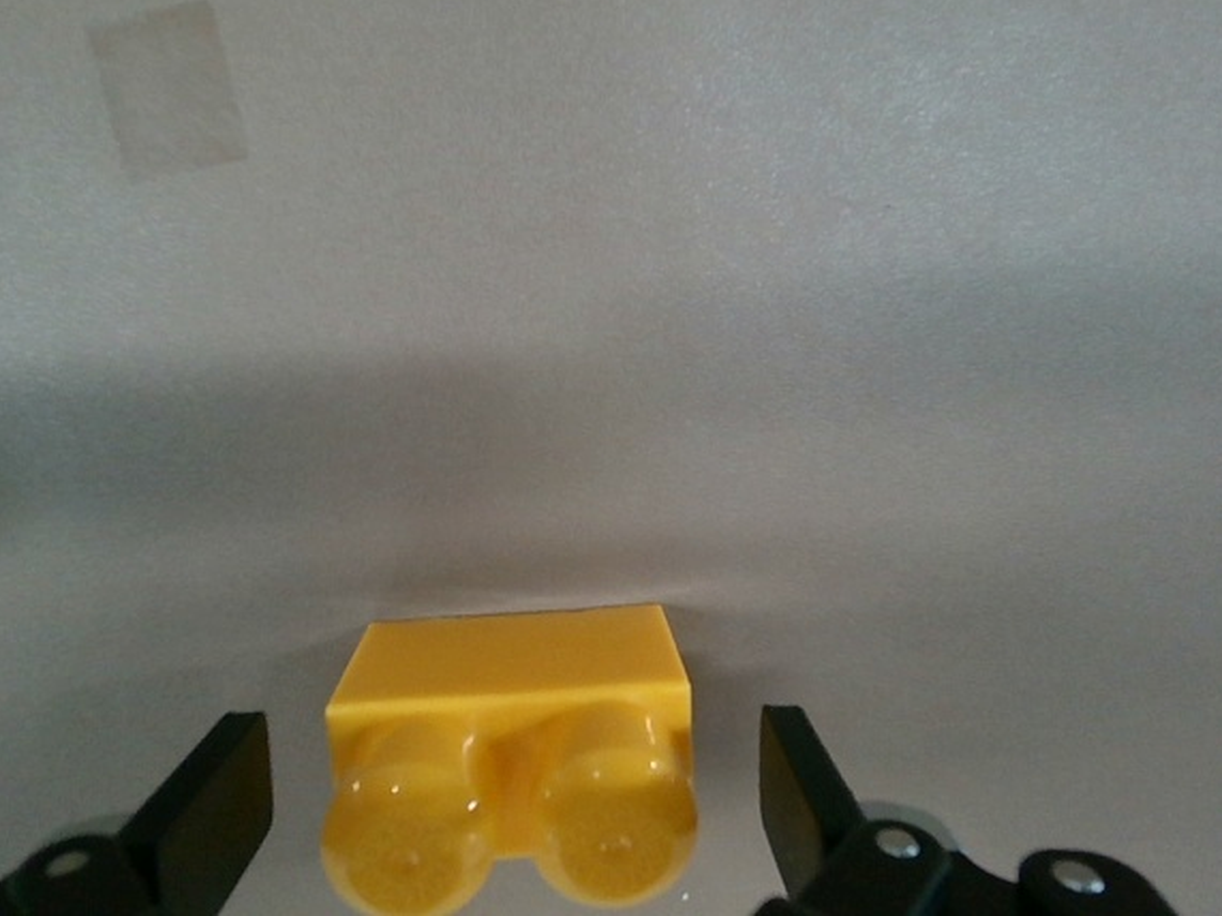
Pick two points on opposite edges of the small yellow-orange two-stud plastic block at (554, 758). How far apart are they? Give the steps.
Physical size: about 6.1 cm
Edge pixels: (334, 771), (690, 751)
Size in pixels = sqrt((690 - 334)^2 + (771 - 751)^2) = 357 px
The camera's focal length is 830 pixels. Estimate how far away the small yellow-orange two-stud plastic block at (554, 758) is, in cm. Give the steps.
Depth = focal length * physical size / size in pixels = 830 * 6.1 / 357 = 14.2 cm
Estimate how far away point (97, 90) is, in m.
0.155
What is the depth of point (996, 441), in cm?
17.6
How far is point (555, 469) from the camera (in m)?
0.171
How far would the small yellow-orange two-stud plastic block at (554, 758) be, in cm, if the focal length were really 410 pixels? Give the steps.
Depth = focal length * physical size / size in pixels = 410 * 6.1 / 357 = 7.0 cm
